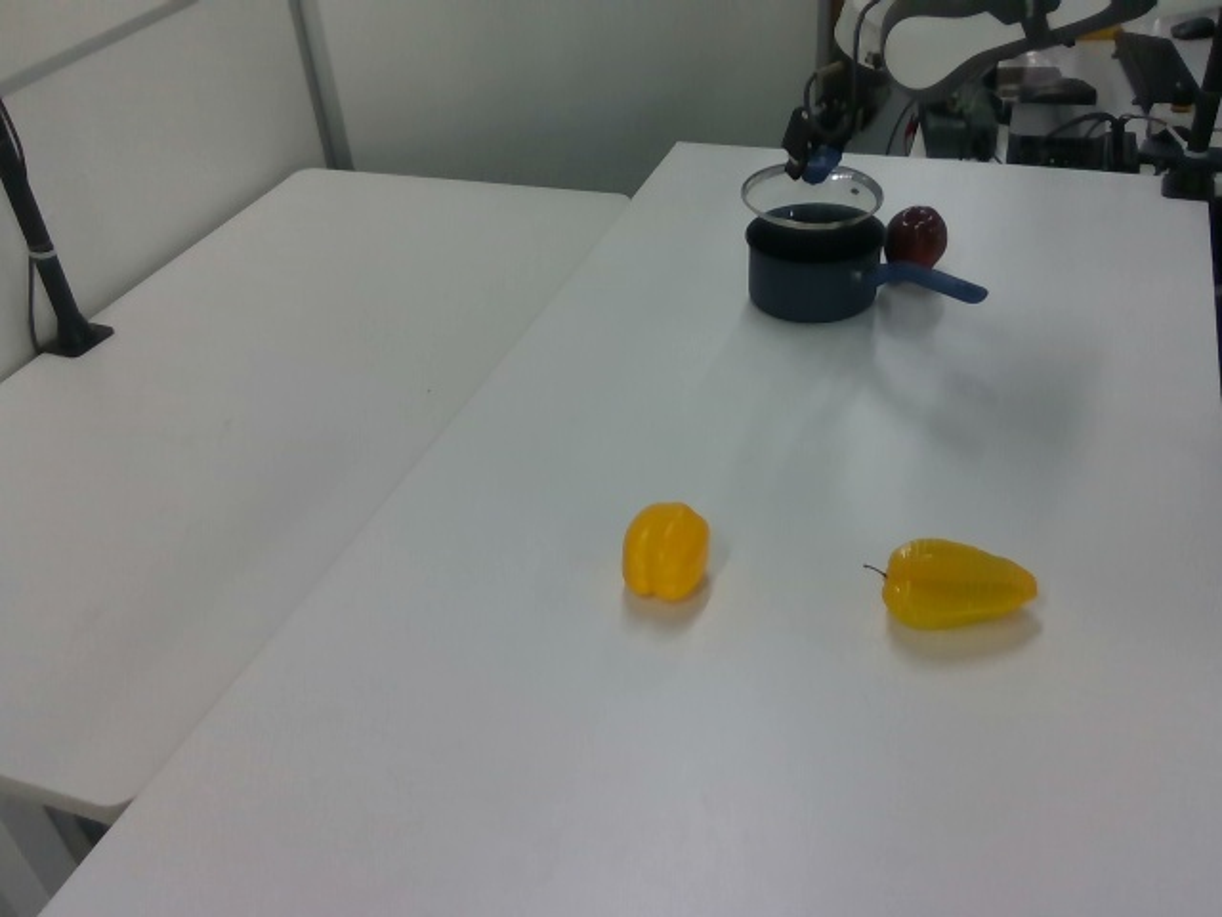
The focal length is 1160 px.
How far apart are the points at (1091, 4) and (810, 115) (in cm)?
35.9
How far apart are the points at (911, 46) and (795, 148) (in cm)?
26.1
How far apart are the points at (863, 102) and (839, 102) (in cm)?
2.7
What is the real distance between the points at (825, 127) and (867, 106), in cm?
5.6
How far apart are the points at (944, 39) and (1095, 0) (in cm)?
13.1
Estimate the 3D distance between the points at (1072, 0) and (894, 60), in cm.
16.5
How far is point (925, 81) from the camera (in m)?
1.082
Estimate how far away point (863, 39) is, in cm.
120.0
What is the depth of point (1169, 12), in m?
0.972
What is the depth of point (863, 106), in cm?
127.1
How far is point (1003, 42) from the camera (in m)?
1.029
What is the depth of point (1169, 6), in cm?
96.3
